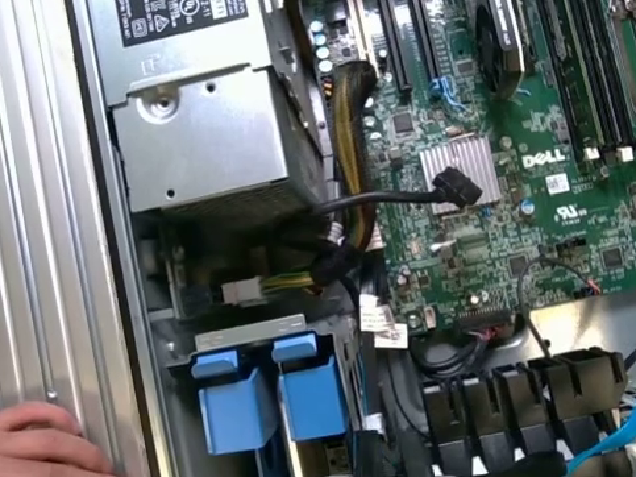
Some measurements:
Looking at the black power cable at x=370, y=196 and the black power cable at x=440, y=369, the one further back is the black power cable at x=440, y=369.
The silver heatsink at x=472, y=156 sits 32.9 cm from the camera.
